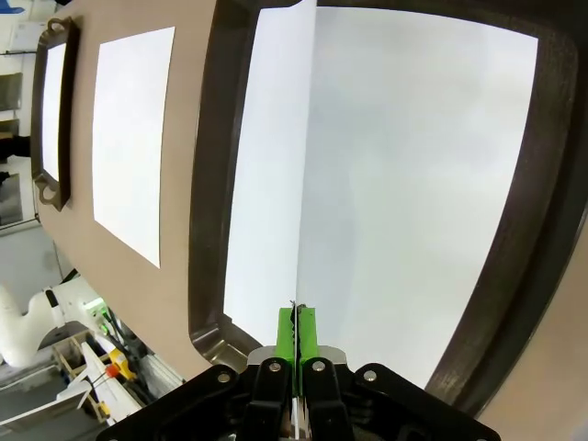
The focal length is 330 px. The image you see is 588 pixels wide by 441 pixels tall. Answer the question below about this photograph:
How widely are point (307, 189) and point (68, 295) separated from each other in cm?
86.7

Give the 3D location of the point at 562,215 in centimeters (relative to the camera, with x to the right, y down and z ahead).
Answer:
(15.5, -0.9, 14.8)

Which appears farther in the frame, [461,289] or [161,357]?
[161,357]

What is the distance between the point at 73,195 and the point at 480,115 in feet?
2.215

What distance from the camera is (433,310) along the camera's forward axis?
215 mm

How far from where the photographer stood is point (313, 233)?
257mm

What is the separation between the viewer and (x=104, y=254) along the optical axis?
1.689ft

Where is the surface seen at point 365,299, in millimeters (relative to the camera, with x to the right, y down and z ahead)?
(53, 53, 244)

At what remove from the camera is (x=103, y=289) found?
0.562m

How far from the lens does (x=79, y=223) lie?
56.3 cm

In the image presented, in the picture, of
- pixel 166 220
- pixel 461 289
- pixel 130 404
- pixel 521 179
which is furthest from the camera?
pixel 130 404

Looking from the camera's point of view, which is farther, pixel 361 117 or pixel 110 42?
pixel 110 42

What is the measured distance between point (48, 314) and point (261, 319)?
2.552ft

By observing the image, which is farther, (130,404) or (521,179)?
(130,404)

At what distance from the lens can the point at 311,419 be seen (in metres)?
0.079

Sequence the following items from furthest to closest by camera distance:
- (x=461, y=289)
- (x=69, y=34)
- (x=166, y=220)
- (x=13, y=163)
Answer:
1. (x=13, y=163)
2. (x=69, y=34)
3. (x=166, y=220)
4. (x=461, y=289)

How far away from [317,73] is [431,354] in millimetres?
223

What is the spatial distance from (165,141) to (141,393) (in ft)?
3.080

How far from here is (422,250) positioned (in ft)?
0.692

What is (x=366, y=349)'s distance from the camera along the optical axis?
0.253 metres

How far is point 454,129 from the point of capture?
0.182 meters

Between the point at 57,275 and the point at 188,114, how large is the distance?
504.3 cm

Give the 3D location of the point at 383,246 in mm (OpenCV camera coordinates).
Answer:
(62, 11, 226)
